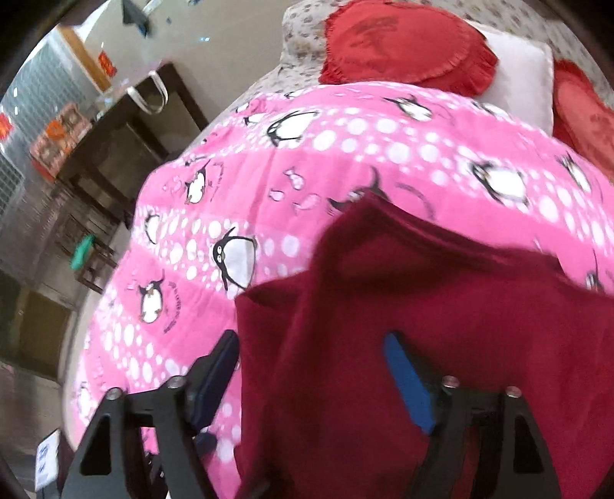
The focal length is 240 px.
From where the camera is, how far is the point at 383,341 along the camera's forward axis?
0.11 m

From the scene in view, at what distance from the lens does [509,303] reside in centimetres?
8.7

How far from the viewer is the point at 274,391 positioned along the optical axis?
0.11 m

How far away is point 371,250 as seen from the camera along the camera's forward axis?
0.10 m

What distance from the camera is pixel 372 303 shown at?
110 millimetres

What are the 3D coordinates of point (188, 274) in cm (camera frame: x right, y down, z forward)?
(-11.3, 0.2, 20.4)

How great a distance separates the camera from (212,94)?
106.4 cm

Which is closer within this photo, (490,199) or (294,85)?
(490,199)

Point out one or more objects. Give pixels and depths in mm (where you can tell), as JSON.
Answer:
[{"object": "garment", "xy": [422, 307], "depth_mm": 104}, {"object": "pink quilt", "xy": [307, 164], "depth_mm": 171}, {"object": "dark wooden table", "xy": [146, 133], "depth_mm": 1453}, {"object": "white pillow", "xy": [517, 80]}]

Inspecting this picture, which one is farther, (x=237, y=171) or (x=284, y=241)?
(x=237, y=171)

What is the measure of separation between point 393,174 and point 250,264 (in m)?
0.12

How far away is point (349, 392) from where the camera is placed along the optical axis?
0.344 ft

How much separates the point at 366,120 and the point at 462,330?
17.4cm

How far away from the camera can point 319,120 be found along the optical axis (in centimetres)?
17.9

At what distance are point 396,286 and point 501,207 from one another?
10.3cm

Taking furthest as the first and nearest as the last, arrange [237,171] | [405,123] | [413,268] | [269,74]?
[269,74]
[237,171]
[405,123]
[413,268]

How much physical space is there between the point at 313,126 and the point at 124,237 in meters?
1.81

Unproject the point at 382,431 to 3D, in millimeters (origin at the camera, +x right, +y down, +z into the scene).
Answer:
(37, 79, 95)
